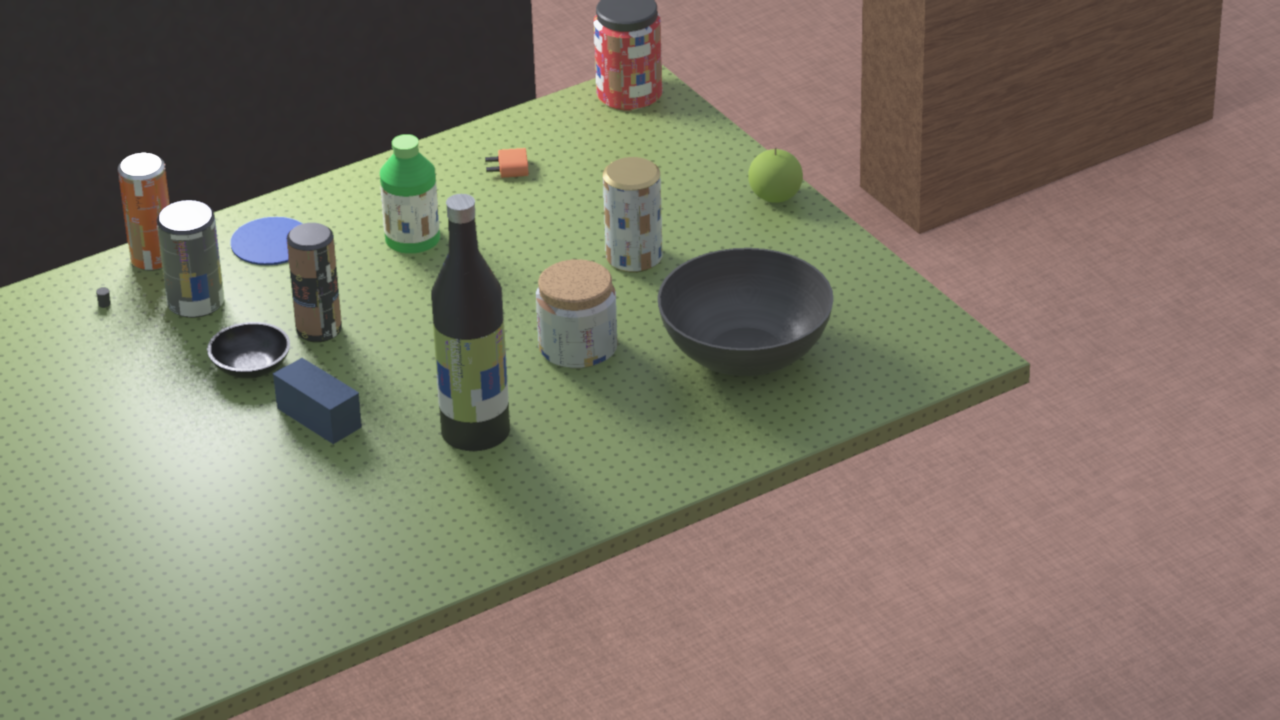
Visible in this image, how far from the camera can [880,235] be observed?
5.645 m

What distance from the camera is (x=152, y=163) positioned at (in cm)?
409.4

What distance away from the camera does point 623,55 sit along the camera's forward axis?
435.4cm

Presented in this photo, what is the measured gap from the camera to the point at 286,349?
3.977 meters

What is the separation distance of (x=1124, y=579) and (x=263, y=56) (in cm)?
140.1

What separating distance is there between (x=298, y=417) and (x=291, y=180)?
0.867 metres

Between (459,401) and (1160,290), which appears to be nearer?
(459,401)

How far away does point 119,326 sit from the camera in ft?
13.345

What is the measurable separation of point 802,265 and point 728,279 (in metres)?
0.089

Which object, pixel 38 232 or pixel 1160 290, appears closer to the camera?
pixel 38 232

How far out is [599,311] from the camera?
3938 mm

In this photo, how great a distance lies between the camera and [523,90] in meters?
4.859

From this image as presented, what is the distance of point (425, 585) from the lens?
3.685m

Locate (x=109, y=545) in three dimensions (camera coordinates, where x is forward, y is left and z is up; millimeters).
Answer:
(3751, 559, -195)

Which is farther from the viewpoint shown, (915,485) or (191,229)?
(915,485)

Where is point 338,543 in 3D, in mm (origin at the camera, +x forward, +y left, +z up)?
(3744, 317, -193)

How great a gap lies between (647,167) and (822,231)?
0.788ft
